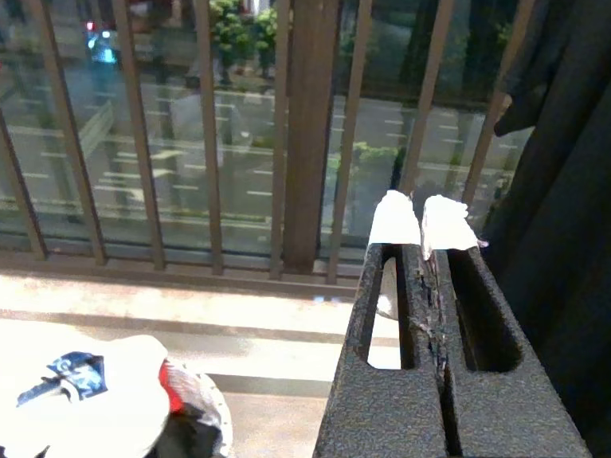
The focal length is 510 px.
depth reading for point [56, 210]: 120.2cm
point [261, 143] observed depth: 102.4cm
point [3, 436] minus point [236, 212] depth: -29.6cm
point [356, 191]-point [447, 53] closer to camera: point [447, 53]
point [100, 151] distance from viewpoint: 108.3cm
